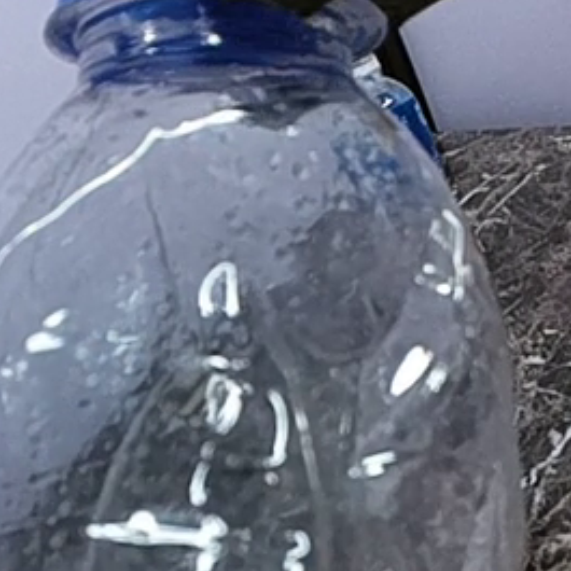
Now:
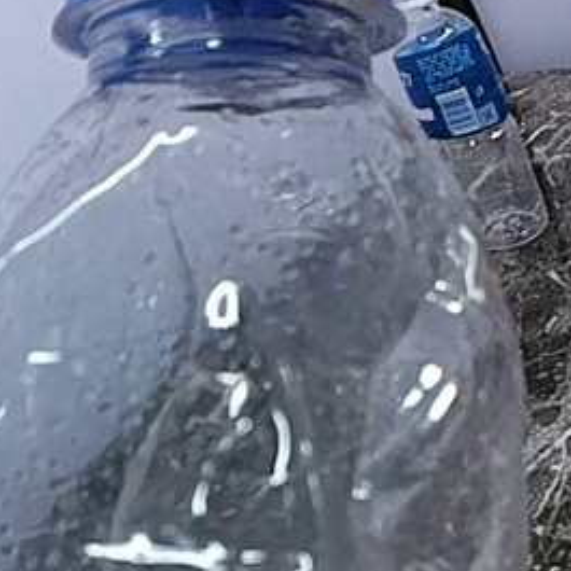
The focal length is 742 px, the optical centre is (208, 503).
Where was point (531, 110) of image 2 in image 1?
[463, 172]
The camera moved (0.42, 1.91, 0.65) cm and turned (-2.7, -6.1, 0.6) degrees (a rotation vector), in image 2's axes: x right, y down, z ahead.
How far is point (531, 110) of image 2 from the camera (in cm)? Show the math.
Match in image 1: (463, 172)
Lens distortion: too large to triangulate
Depth ≈ 61.6 cm
